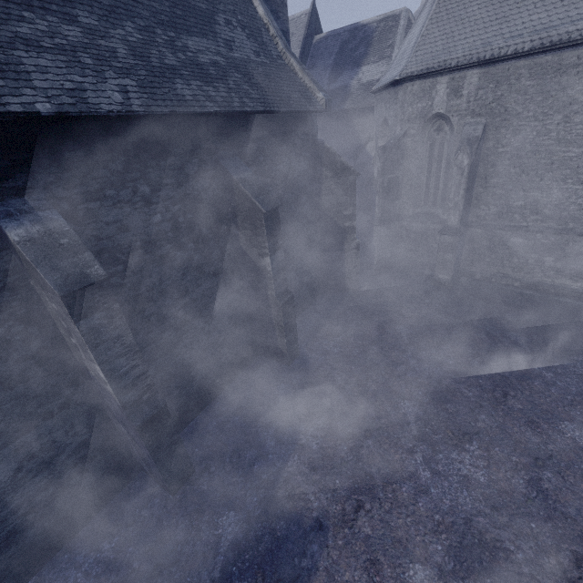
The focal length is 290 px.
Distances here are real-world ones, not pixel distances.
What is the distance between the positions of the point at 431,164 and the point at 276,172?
7209mm

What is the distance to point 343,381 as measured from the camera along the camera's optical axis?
828 cm

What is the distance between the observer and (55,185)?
14.5ft

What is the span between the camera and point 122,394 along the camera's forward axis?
15.8 ft

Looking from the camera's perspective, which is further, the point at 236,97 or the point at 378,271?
the point at 378,271

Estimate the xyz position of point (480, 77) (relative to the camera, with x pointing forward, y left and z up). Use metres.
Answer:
(9.70, -6.29, 7.10)

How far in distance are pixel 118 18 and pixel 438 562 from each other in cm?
1108

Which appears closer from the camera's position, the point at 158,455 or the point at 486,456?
the point at 158,455

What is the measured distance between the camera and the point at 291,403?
7.82 meters

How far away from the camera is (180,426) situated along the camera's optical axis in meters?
7.36

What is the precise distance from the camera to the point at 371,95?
53.3 feet

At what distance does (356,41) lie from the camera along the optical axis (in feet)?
58.0

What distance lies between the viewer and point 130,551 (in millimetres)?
5293

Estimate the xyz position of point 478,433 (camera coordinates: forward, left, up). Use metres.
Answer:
(6.51, -4.18, -3.16)

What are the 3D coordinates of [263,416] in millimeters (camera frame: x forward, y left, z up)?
(7531, 718, -3236)

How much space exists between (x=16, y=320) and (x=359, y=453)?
22.0ft

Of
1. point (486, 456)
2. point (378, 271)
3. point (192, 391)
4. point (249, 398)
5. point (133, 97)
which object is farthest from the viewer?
point (378, 271)

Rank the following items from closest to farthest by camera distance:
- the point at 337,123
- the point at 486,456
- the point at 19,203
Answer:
1. the point at 19,203
2. the point at 486,456
3. the point at 337,123

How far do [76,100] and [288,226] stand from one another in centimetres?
636

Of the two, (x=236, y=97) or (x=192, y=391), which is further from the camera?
(x=192, y=391)

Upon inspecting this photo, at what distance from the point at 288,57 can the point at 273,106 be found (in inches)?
125

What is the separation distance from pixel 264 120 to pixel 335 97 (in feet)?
40.2

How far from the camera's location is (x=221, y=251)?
7.48 meters
